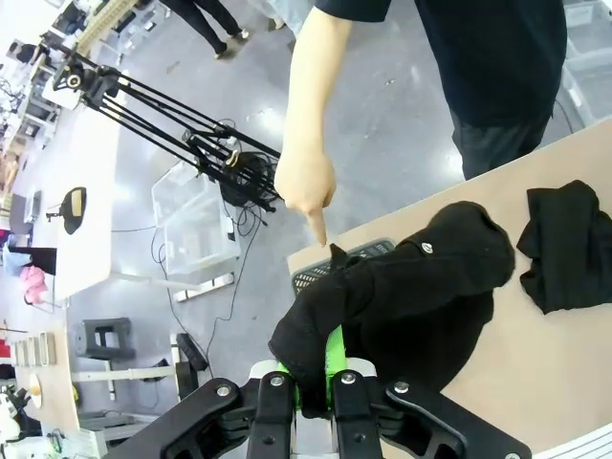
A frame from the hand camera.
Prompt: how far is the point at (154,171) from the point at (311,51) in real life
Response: 255 cm.

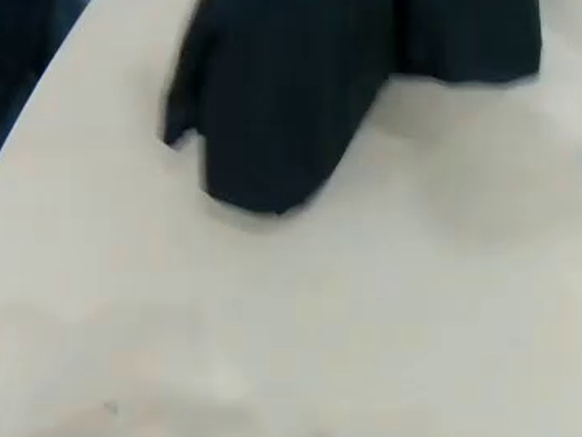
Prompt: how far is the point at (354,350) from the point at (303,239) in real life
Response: 9 cm.

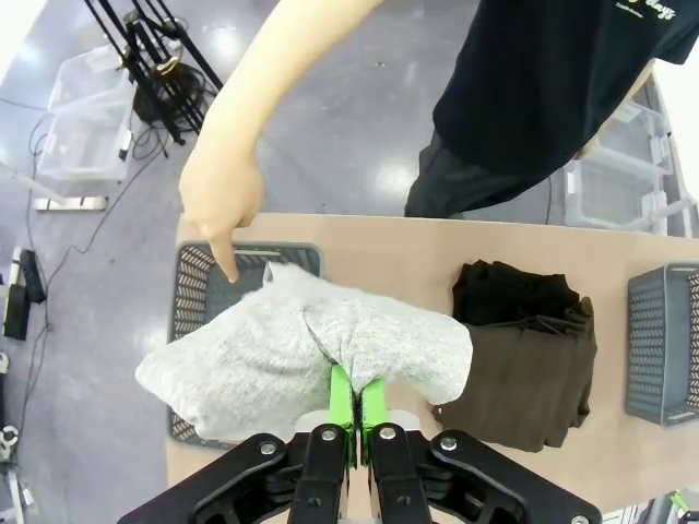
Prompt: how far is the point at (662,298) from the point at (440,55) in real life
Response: 162 cm.

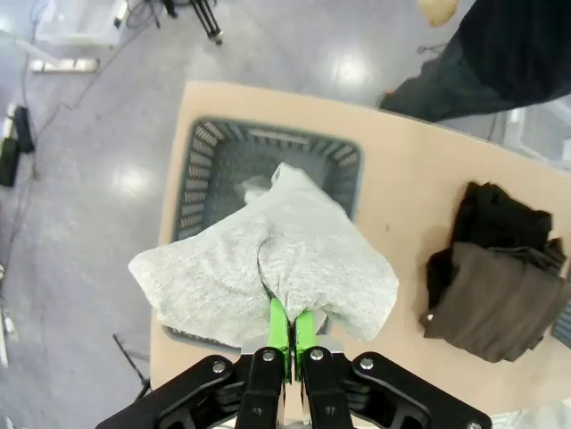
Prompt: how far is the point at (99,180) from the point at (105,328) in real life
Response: 76 cm.

